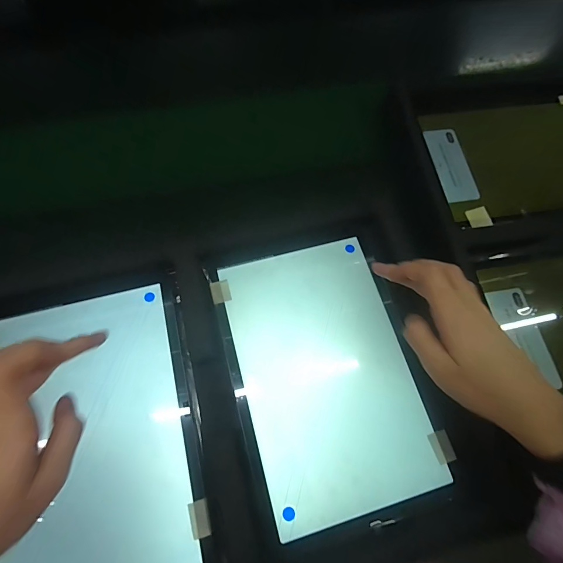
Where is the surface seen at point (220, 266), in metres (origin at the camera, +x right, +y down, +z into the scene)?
(-0.061, -0.015, 0.332)

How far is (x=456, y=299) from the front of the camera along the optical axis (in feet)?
0.734

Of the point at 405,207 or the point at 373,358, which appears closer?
the point at 373,358

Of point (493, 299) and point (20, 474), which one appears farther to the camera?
point (493, 299)

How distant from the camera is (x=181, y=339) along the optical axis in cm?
30.5

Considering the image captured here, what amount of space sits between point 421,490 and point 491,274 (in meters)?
0.212

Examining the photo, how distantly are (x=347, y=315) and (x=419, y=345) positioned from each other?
0.094 m

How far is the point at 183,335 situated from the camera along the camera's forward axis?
30.7 cm

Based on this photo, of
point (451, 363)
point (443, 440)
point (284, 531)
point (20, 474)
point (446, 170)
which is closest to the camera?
point (20, 474)

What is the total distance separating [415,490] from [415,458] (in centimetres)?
2.3

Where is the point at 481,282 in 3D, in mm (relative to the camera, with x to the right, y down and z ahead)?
(201, 1, 336)

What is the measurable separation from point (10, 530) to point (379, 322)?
294 mm

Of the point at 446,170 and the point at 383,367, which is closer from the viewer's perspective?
the point at 383,367

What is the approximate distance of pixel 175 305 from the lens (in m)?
0.316

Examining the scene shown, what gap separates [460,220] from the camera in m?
0.362

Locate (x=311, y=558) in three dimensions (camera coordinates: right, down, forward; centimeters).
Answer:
(2.3, 21.3, 25.8)

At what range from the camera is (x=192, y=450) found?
27.3 cm

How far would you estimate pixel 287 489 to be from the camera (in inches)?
10.63

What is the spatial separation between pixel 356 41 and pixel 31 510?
2.534 ft

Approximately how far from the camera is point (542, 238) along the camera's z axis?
0.349 m

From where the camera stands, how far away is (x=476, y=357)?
0.690ft

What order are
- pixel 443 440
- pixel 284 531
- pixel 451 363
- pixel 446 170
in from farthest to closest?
1. pixel 446 170
2. pixel 443 440
3. pixel 284 531
4. pixel 451 363

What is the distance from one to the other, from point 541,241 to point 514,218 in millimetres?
35
